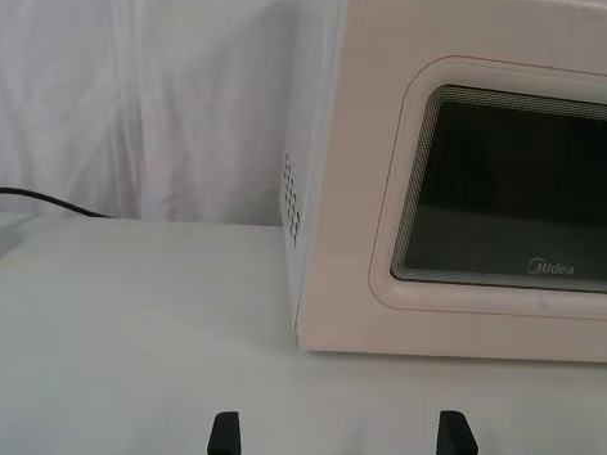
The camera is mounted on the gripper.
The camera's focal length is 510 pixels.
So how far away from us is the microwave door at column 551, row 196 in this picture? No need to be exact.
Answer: 317 millimeters
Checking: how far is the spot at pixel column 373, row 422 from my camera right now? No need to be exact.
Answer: 308 millimeters
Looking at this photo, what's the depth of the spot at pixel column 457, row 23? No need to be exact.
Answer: 262 millimeters
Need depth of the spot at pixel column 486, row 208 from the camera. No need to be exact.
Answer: 317 millimeters
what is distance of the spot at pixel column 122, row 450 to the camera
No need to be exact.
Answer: 270 millimeters
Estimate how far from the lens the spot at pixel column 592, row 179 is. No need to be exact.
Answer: 315 millimeters
